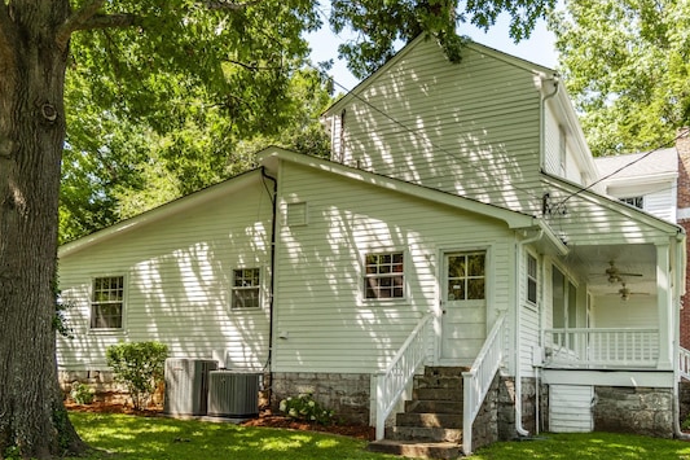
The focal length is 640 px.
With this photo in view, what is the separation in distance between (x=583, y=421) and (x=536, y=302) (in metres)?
2.33

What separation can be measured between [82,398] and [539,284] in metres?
9.68

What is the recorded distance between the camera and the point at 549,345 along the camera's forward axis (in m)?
12.7

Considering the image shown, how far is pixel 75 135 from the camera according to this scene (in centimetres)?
1992

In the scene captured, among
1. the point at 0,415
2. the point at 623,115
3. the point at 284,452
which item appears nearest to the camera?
the point at 0,415

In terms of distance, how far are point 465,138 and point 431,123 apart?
0.86 m

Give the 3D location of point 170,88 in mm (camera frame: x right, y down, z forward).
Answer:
(-3967, -3203, 14571)

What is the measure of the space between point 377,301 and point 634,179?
42.0 ft

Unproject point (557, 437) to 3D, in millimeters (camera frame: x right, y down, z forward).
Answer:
(3571, 3484, 10730)

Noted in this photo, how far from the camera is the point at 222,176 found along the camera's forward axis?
2381cm

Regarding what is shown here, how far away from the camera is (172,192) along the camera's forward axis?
23200mm

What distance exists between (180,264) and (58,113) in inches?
252

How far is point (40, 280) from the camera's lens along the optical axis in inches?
294

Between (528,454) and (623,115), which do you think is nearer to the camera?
(528,454)

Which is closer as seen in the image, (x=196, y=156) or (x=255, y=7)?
(x=255, y=7)

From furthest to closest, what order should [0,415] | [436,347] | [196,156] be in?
1. [196,156]
2. [436,347]
3. [0,415]

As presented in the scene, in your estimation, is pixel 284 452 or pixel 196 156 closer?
pixel 284 452

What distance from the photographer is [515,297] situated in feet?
33.9

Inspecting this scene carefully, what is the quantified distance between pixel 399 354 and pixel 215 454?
10.1ft

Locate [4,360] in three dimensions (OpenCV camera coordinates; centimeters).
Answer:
(-374, 144, 706)

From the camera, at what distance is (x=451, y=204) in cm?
1091

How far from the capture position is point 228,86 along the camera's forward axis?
1231cm

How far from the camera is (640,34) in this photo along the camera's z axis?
97.7ft
